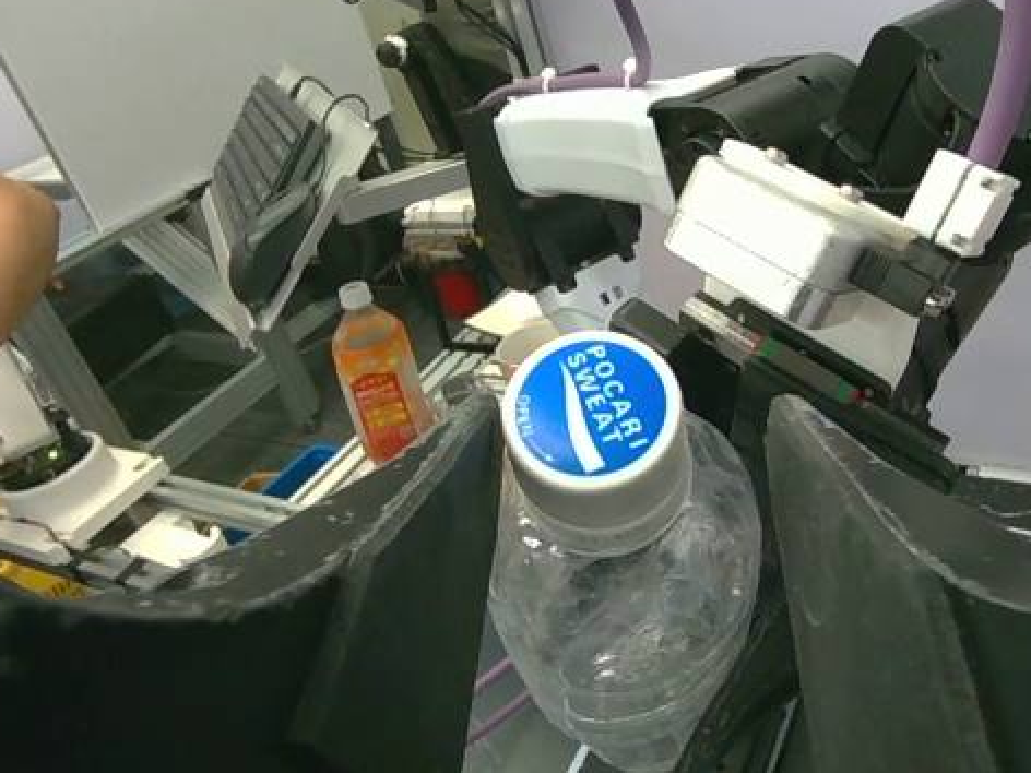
The photo shows the white cap located at column 593, row 405, relative to the bottle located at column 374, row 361, on the right.
the bottle is the destination; in depth from the camera, the white cap located at column 593, row 405 goes farther
